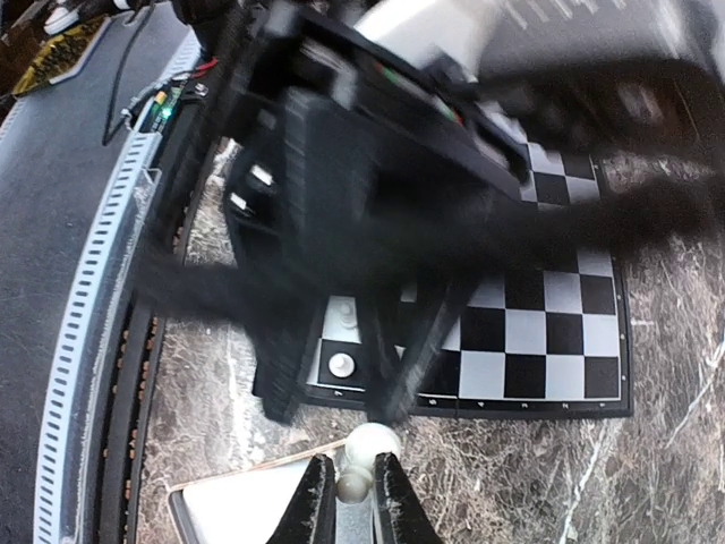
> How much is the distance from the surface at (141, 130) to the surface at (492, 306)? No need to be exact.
411 mm
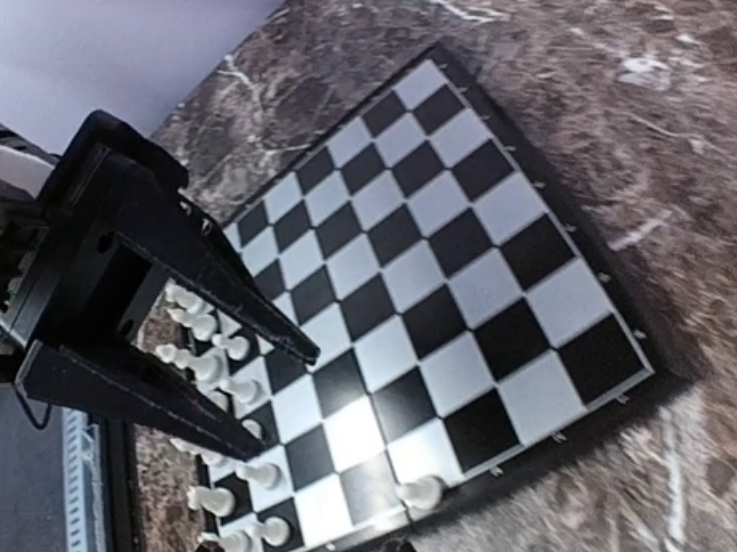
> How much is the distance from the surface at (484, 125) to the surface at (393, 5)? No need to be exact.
202 mm
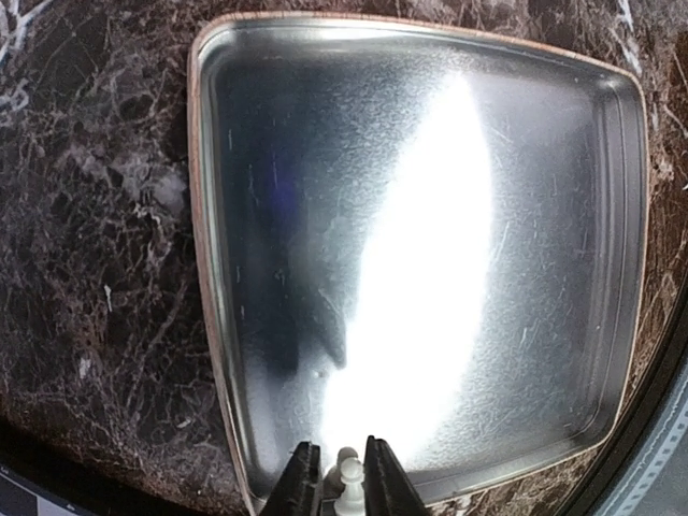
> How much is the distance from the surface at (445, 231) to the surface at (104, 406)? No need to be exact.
132 mm
